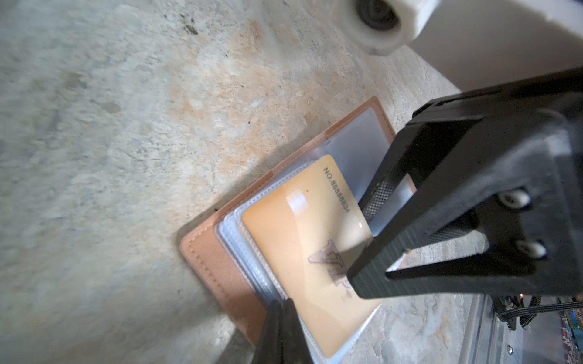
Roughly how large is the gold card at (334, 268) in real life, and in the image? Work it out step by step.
Real size ≈ 8.3 cm
Edges: (284, 184), (365, 319)
Apparent size = sqrt((365 - 284)^2 + (319 - 184)^2) = 157 px
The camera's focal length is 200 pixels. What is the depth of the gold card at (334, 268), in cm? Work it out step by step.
Depth = focal length * real size / apparent size = 200 * 8.3 / 157 = 10.6 cm
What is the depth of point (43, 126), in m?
0.071
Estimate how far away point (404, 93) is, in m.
0.252
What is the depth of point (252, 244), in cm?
9.2
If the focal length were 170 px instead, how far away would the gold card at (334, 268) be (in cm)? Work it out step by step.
Depth = focal length * real size / apparent size = 170 * 8.3 / 157 = 9.0 cm
